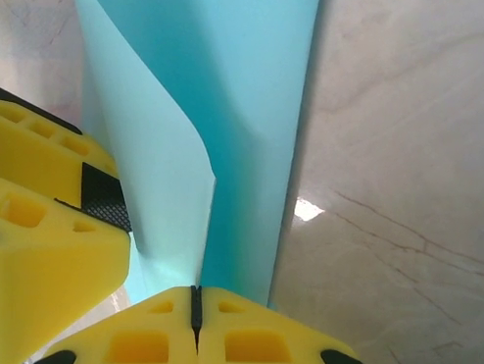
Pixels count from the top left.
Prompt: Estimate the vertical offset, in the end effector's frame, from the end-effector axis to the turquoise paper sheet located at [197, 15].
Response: For the arm to point straight at the turquoise paper sheet located at [197, 15], its up/down shift in the tool frame is 6.4 centimetres up.

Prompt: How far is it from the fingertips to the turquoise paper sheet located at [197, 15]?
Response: The turquoise paper sheet located at [197, 15] is 7.1 centimetres away.

